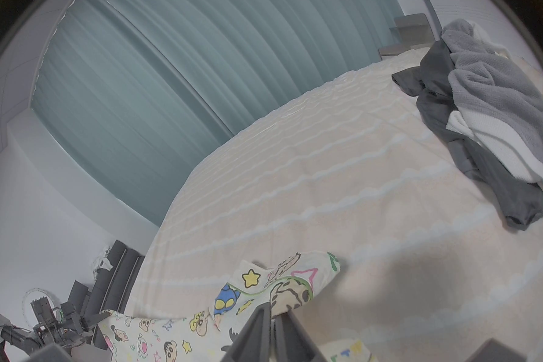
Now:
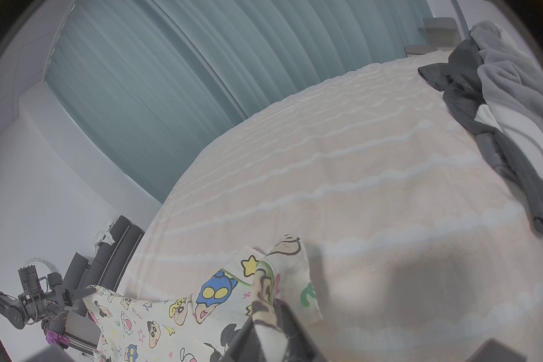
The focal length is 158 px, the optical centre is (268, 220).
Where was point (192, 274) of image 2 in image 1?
[200, 296]
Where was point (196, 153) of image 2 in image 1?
[186, 173]
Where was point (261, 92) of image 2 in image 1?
[244, 110]
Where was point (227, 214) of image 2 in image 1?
[226, 237]
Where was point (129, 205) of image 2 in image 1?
[124, 229]
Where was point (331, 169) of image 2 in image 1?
[315, 190]
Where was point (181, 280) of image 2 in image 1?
[190, 303]
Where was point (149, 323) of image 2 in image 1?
[167, 344]
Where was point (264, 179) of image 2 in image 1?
[257, 202]
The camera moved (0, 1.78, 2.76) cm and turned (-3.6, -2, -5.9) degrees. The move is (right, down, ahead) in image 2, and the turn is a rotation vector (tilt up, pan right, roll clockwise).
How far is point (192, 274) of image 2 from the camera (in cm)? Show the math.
In image 1: (200, 296)
Lens distortion: too large to triangulate
Depth ~ 22.5 cm
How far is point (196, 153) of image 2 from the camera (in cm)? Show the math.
In image 1: (186, 173)
Lens distortion: too large to triangulate
Depth ~ 136.9 cm
